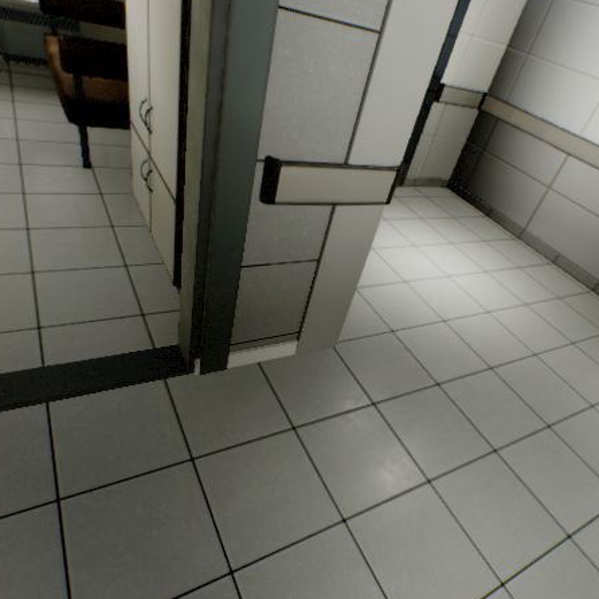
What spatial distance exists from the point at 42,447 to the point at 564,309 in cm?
393

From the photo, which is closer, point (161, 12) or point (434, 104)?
point (161, 12)

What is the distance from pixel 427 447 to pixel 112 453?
150 centimetres

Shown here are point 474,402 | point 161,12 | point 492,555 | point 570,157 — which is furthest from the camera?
point 570,157

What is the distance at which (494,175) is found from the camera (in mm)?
4973

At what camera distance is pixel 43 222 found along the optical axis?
309 cm

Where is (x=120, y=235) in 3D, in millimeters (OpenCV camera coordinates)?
(-1243, -432, 3151)

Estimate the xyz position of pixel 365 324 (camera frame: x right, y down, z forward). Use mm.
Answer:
(463, 180, 2909)

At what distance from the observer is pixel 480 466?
2130mm

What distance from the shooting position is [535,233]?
4587 mm

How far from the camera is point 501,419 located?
2.43 m

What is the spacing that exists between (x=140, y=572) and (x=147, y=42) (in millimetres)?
2495

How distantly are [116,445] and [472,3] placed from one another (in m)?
4.87

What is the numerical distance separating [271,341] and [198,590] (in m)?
1.23

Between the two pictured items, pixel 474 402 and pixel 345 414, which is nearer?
pixel 345 414

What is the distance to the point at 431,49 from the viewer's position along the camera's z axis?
170 centimetres

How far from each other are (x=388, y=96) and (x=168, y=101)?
3.59 ft

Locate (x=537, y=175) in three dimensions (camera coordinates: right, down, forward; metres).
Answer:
(2.56, -1.31, 4.51)

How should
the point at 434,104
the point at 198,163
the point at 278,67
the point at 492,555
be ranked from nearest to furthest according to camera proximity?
1. the point at 278,67
2. the point at 198,163
3. the point at 492,555
4. the point at 434,104

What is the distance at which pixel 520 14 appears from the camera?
178 inches

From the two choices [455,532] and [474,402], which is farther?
[474,402]

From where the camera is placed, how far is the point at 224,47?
1420 mm

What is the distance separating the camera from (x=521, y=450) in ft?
7.45
